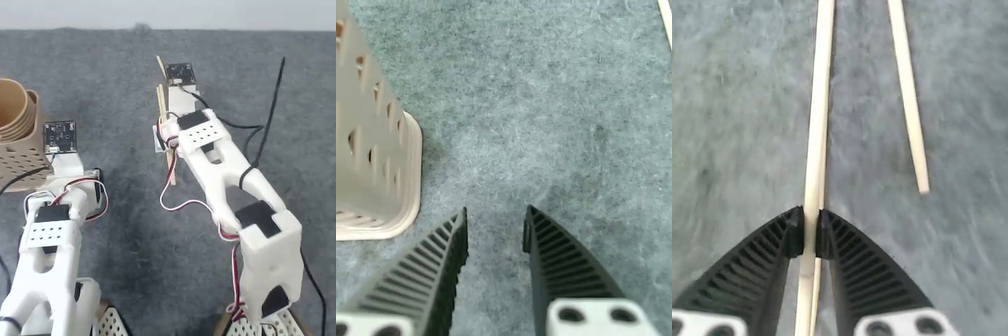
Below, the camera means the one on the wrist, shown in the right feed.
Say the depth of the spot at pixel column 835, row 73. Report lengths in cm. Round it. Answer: Approximately 15 centimeters.
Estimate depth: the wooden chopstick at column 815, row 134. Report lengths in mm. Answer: 150 millimeters, roughly.
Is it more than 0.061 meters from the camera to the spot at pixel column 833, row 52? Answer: yes
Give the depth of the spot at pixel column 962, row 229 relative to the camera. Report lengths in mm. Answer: It's 146 millimeters away.
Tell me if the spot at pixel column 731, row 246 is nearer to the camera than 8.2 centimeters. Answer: no
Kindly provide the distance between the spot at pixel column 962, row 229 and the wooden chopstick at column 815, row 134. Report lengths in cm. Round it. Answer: 8 centimeters
